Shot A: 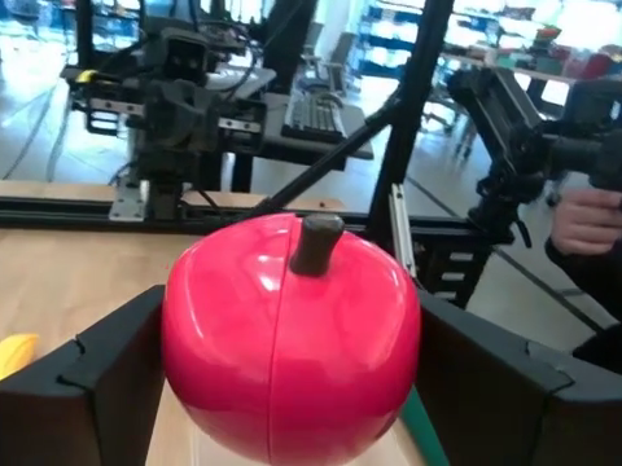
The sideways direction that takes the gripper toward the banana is left.
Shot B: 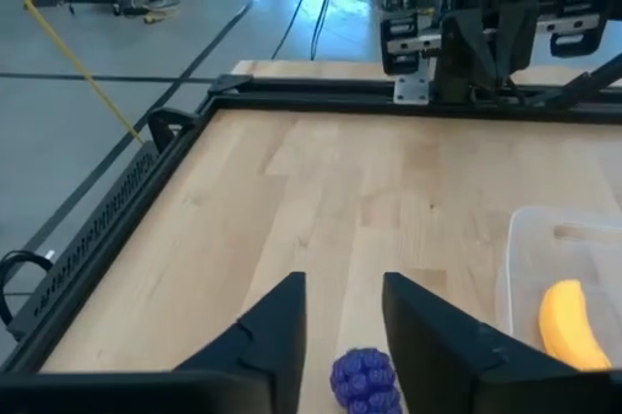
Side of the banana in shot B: right.
